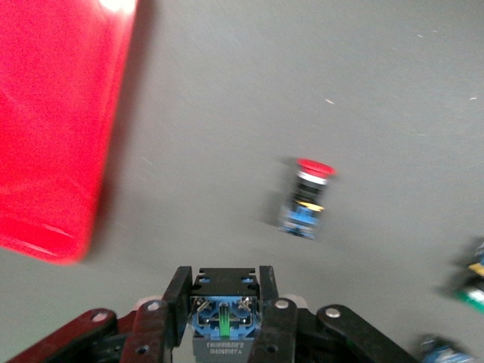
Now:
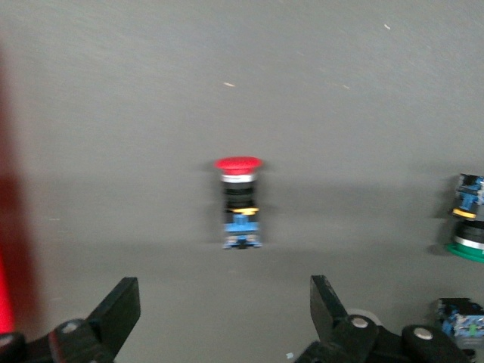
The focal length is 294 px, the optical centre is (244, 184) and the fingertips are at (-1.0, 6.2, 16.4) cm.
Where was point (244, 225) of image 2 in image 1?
[304, 217]
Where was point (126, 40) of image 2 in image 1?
[261, 39]
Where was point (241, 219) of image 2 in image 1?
[303, 211]
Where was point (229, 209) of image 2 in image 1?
[295, 200]
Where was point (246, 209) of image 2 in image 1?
[313, 205]
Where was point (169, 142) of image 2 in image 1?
[264, 132]
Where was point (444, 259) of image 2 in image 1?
[449, 302]
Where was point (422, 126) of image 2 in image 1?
[471, 187]
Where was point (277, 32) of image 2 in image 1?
[384, 74]
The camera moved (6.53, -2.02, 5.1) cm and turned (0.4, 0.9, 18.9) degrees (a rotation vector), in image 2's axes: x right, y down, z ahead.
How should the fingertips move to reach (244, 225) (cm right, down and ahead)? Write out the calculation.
Match in image 1: (304, 217)
Lens distortion: small
With the camera's turn undone = (304, 217) rotated by (-0.4, -0.9, -18.9) degrees = (307, 199)
Disparity in x = 307 - 244 = 63 px
Pixels from centre = 307 - 244 = 63 px
Depth = (focal length * move right - pixels from centre * move ahead) / disparity = (294 * 6.53 - 63 * 5.1) / 63 = (1919.82 - 321.3) / 63 = 1598.52 / 63 = 25.4 cm
Right of the camera = (x - centre x) * depth / focal length = (244 - 244) * 25.4 / 294 = 0.0 cm
Down from the camera = (y - centre y) * depth / focal length = (225 - 184) * 25.4 / 294 = 3.5 cm
Offset = (right, down, depth) - fingertips = (0.0, 3.5, 25.4) - (-1.0, 6.2, 16.4) = (1.0, -2.7, 9.0) cm
Would the fingertips close on that exact spot? no
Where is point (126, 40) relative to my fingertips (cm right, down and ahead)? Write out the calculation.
Match in image 1: (261, 39)
Lens distortion: small
With the camera's turn undone = (261, 39) rotated by (-0.4, -0.9, -18.9) degrees = (209, 44)
Disparity in x = 209 - 126 = 83 px
Pixels from centre = 209 - 244 = -35 px
Depth = (focal length * move right - pixels from centre * move ahead) / disparity = (294 * 6.53 - (-35) * 5.1) / 83 = (1919.82 - (-178.5)) / 83 = 2098.32 / 83 = 25.3 cm
Right of the camera ≈ -10.2 cm
Down from the camera ≈ -12.6 cm
Offset = (right, down, depth) - fingertips = (-10.2, -12.6, 25.3) - (-1.0, 6.2, 16.4) = (-9.2, -18.8, 8.9) cm
Would the fingertips close on that exact spot? no
